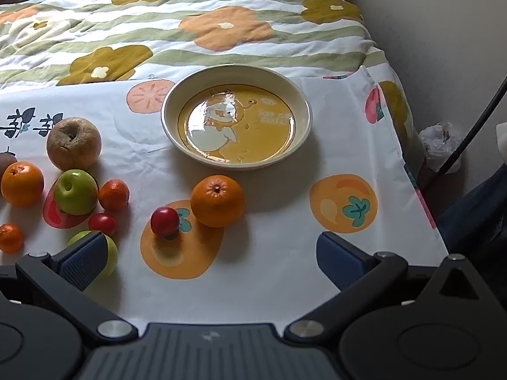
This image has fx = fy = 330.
Q1. If this photo were rotated a quarter turn anticlockwise, which part would the red cherry tomato @ column 164, row 221 end up in, top or bottom?
A1. Bottom.

Q2. If a curtain were drawn across the photo starting from the left edge, would the red cherry tomato @ column 164, row 221 be hidden before the centre is?
A2. Yes.

